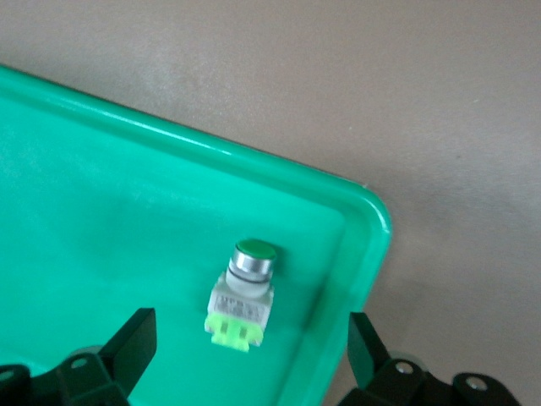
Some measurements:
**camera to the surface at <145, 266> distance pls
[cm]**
roughly 22.9 cm

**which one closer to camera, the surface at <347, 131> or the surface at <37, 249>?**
the surface at <347, 131>

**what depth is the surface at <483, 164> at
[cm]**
roughly 19.4 cm

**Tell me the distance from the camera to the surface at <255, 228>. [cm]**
roughly 21.6 cm

